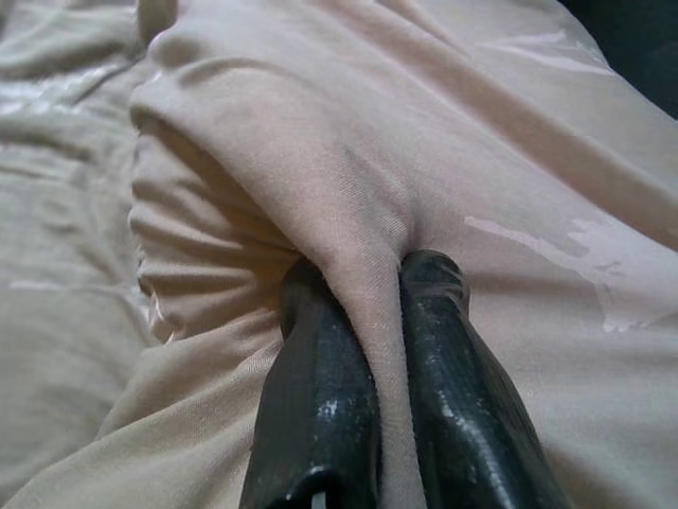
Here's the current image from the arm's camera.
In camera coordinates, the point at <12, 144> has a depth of 29.0 centimetres.
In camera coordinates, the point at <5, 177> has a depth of 28.0 centimetres.
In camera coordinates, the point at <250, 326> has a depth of 11.1 centimetres.
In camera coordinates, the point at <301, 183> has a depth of 8.1 centimetres.
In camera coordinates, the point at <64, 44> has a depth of 33.4 centimetres.
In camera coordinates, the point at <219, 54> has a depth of 13.6 centimetres.
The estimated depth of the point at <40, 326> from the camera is 25.2 centimetres.
